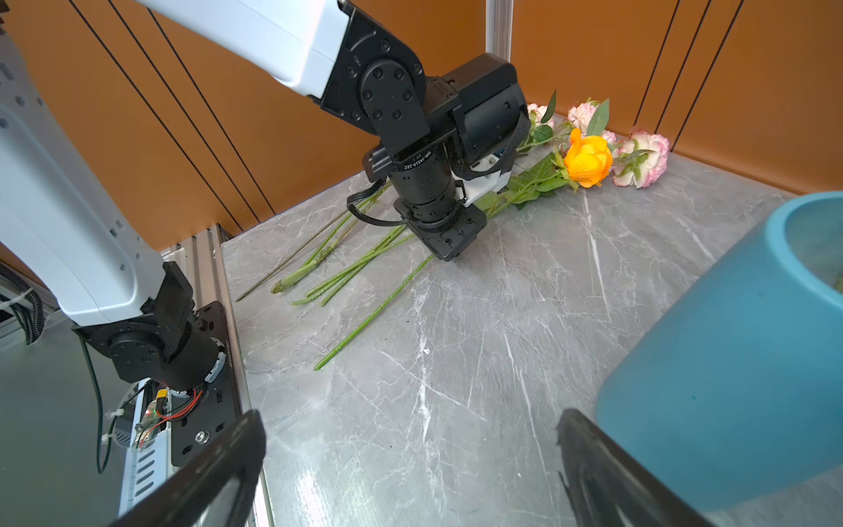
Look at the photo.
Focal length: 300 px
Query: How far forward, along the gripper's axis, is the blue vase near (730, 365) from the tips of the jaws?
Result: 0.035m
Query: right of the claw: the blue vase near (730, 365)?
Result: yes
